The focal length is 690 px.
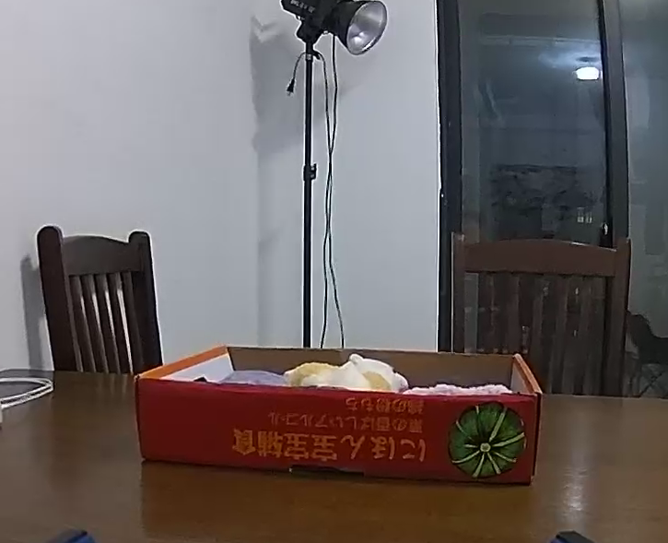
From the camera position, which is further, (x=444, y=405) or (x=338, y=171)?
(x=338, y=171)

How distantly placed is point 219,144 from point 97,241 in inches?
30.33

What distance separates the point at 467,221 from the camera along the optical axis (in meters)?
2.266

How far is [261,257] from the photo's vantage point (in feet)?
7.447

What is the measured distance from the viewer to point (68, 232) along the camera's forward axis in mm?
1222

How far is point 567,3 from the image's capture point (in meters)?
2.176

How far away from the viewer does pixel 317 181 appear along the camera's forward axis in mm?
2189

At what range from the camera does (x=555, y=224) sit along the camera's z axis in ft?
7.251

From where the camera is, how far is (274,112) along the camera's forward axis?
2244 millimetres

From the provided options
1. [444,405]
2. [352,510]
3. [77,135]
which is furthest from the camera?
[77,135]

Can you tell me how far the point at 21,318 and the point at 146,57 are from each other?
725 millimetres

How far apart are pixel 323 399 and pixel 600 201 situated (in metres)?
1.920

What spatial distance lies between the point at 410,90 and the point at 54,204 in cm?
133.2

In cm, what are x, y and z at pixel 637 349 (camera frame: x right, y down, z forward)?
(103.1, 24.0, 215.8)

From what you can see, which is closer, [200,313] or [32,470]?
[32,470]

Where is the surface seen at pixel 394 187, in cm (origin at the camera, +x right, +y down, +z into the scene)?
(19.4, -27.1, 218.9)

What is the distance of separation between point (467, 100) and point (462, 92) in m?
0.030

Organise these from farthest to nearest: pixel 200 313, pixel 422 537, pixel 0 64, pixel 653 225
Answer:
pixel 653 225 → pixel 200 313 → pixel 0 64 → pixel 422 537

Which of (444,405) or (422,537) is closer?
(422,537)

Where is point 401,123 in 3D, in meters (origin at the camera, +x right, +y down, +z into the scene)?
(0.216, -0.481, 2.183)

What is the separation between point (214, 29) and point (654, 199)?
1.492 m

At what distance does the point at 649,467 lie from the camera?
51.7 cm

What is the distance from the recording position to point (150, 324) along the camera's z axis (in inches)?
55.63
